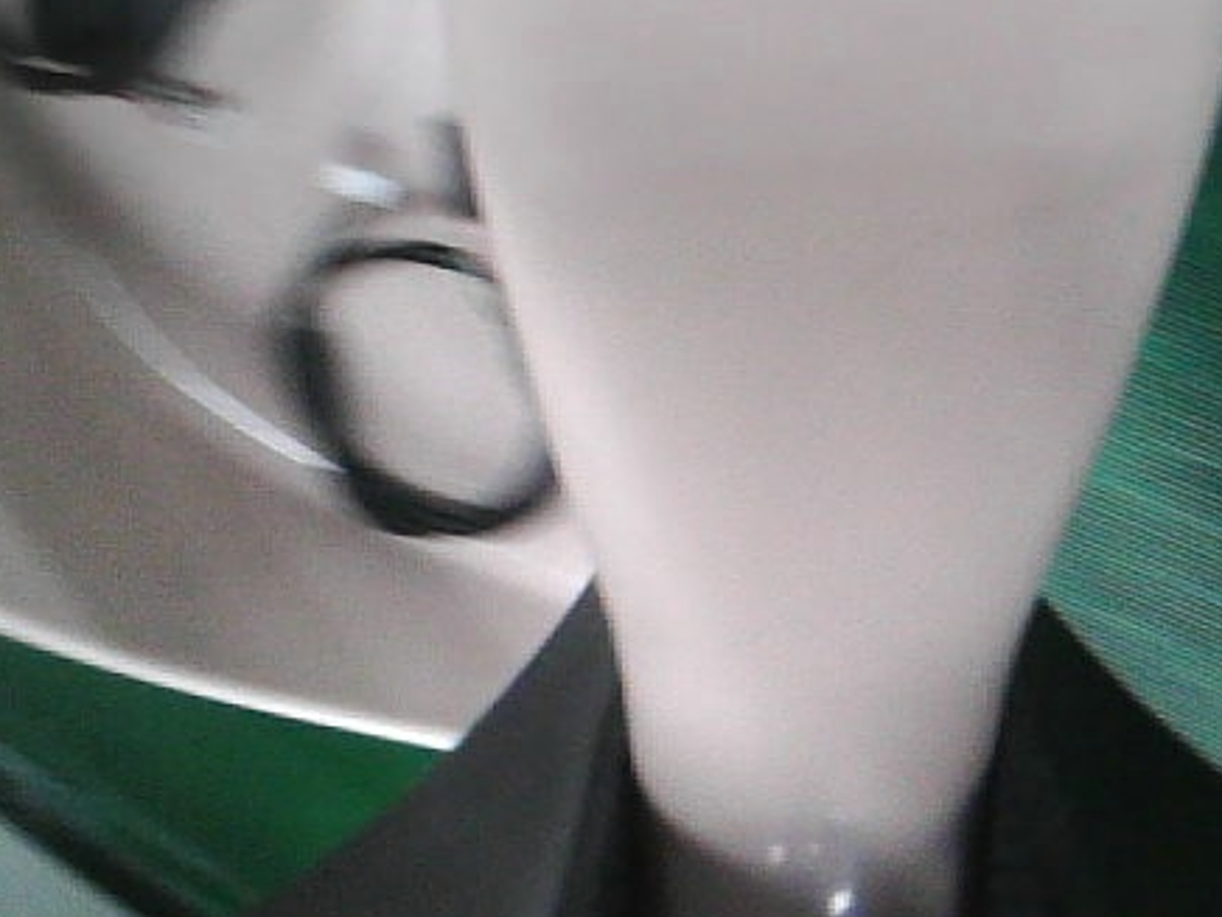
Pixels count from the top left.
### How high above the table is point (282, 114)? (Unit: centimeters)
0.0

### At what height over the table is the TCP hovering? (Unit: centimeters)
9.6

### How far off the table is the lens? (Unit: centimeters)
20.4

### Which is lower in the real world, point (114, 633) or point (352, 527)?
point (352, 527)

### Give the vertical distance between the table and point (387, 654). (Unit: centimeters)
3.5

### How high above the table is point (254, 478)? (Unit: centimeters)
2.1

